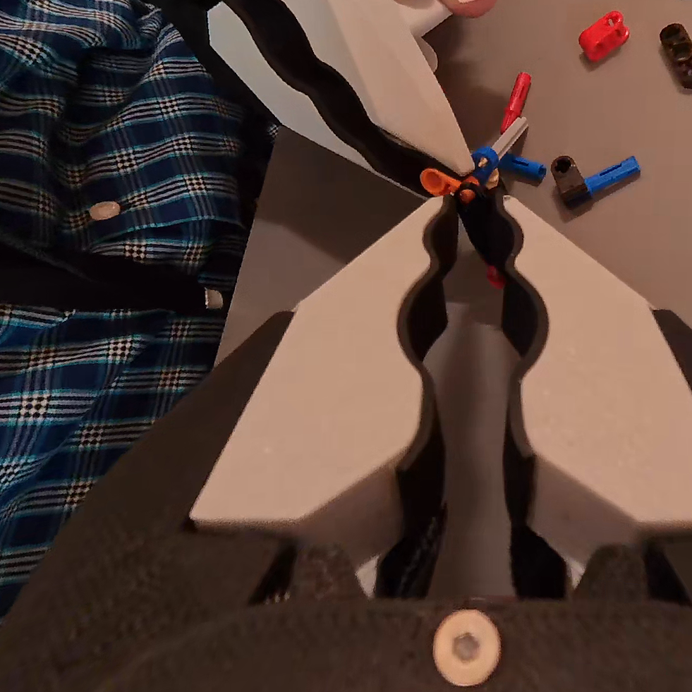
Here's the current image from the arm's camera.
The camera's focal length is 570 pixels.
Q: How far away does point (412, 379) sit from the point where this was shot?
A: 8.2 cm
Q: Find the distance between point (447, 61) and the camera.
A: 20.5 cm
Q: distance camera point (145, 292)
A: 23.9 cm
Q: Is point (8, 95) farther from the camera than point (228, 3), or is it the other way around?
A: point (8, 95)
